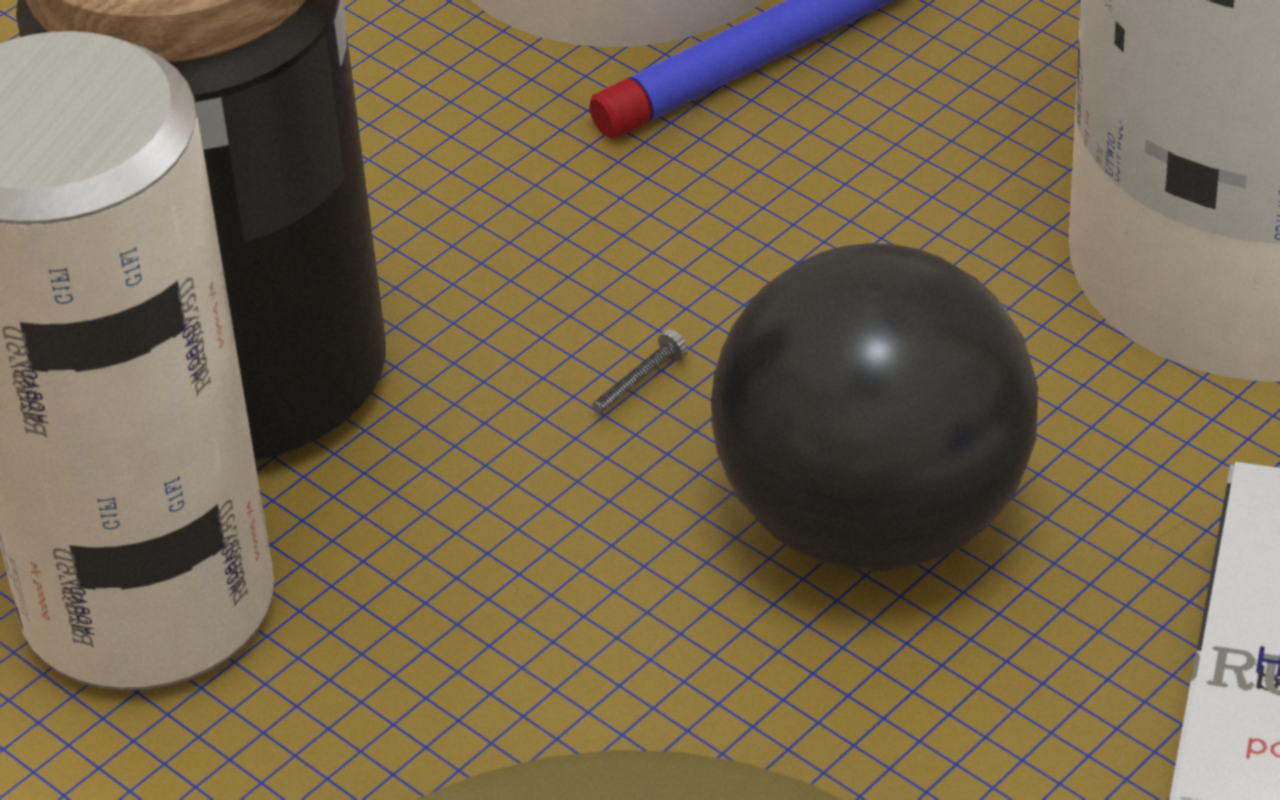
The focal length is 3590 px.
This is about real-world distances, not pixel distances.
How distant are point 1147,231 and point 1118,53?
43mm

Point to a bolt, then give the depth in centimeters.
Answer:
(666,350), 79.0 centimeters

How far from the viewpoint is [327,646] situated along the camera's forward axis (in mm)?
738

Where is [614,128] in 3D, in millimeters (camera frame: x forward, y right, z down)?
(844, -6, -64)

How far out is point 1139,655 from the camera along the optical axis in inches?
28.59

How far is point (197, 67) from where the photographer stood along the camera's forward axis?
0.700 meters

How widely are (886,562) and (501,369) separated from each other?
115mm

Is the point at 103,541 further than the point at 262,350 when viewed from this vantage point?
No

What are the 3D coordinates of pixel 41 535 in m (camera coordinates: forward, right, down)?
(0.699, -0.116, 0.026)

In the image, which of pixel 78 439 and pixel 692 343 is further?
pixel 692 343

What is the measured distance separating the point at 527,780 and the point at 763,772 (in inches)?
1.78

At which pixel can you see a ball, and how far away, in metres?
(874, 407), 0.700 metres

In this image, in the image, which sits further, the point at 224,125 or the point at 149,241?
the point at 224,125

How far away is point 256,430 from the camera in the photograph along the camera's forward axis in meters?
0.763

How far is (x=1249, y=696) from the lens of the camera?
2.244ft

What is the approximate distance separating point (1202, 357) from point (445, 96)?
199 millimetres

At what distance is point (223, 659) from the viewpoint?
0.730 meters

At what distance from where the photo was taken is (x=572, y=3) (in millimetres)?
868

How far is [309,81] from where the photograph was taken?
71.4cm
